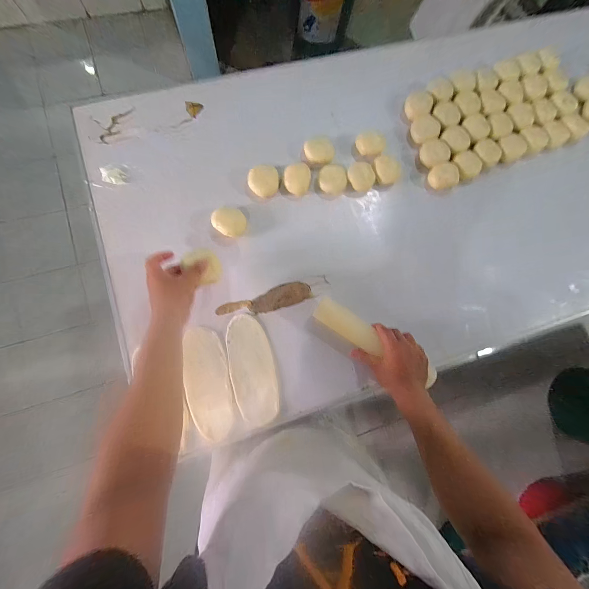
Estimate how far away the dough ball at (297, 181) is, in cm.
55.8
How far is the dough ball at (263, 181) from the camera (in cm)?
55.2
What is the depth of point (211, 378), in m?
0.488
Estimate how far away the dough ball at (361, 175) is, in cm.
57.8
